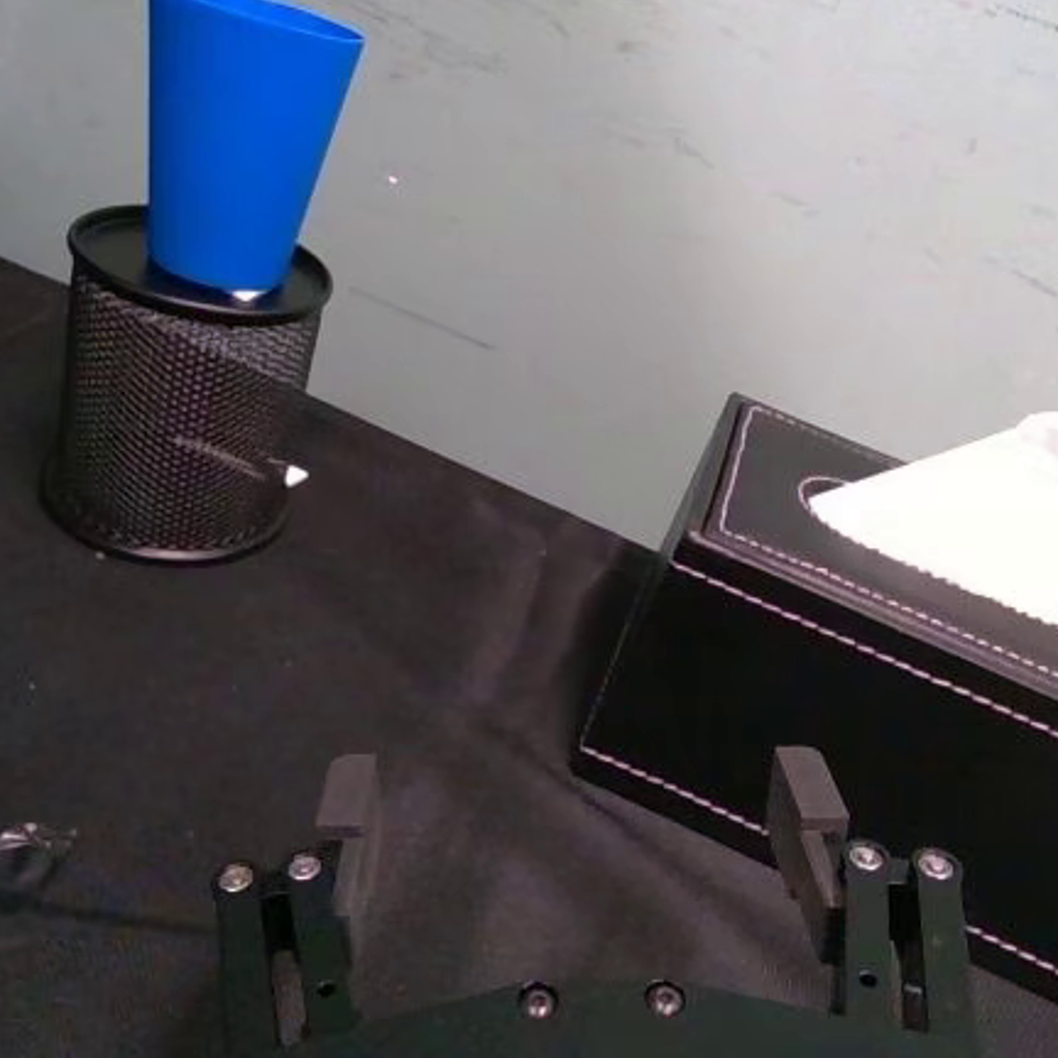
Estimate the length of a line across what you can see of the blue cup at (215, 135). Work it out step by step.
Actual size ≈ 5.1 cm
Endpoints: (149, 115), (320, 168)
Size in pixels = √((320 - 149)² + (168 - 115)²) = 179 px
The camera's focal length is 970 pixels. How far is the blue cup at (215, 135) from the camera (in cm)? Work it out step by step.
Distance from the camera = focal length × actual size / size in pixels = 970 × 5.1 / 179 = 27.6 cm
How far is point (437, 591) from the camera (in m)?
0.363
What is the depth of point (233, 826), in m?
0.252
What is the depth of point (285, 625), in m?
0.323
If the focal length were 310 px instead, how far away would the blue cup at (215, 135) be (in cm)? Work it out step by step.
Distance from the camera = focal length × actual size / size in pixels = 310 × 5.1 / 179 = 8.8 cm
